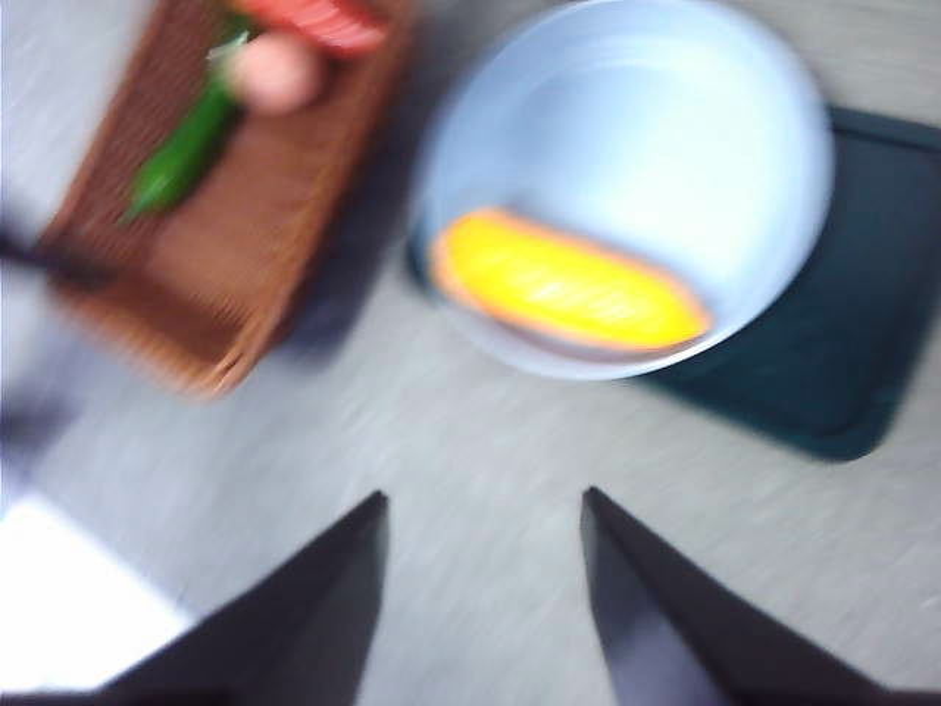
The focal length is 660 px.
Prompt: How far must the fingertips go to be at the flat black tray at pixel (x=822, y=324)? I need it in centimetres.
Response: 24.8

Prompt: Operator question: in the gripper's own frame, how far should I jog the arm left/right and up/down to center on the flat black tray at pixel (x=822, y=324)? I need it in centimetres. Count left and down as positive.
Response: -15.8, 2.8

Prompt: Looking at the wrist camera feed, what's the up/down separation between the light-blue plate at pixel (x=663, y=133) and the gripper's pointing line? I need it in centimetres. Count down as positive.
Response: -5.3

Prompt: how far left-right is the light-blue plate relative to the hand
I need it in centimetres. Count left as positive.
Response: -9.4

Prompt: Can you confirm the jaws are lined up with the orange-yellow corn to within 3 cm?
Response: nope

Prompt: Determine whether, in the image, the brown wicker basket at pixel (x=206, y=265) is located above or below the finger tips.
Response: above

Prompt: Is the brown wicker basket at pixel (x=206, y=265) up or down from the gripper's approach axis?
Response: down

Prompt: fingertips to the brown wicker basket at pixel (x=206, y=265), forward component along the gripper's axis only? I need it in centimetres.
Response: 33.6

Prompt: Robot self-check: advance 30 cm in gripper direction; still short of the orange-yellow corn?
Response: nope

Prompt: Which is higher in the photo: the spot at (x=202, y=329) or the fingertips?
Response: the spot at (x=202, y=329)

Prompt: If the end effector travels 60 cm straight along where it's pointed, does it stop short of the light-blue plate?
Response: nope

